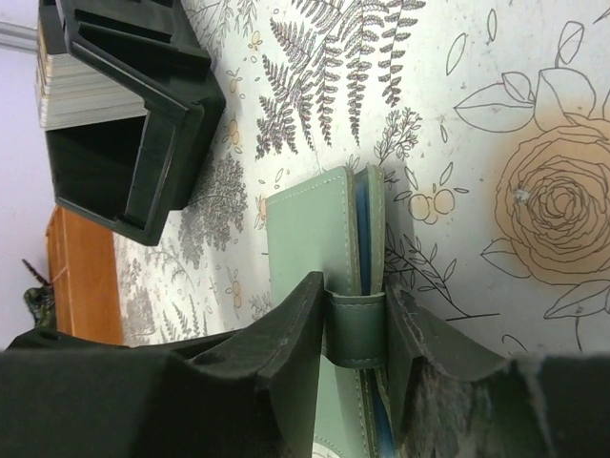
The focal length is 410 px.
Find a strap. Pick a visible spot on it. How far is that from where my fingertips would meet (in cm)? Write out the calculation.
Where the fingertips would meet: at (354, 284), depth ≈ 14.9 cm
Strap: at (356, 314), depth ≈ 12.9 cm
Forward = object depth - fingertip depth = 12.9 - 14.9 = -2.0 cm
Right of the fingertips ≈ 0.1 cm
Down from the fingertips ≈ 0.7 cm
Total distance = √(forward² + right² + down²) = √((-2.0)² + 0.1² + 0.7²) = 2.1 cm
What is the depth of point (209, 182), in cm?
27.3
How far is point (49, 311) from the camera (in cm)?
59.3
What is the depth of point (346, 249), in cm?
13.7
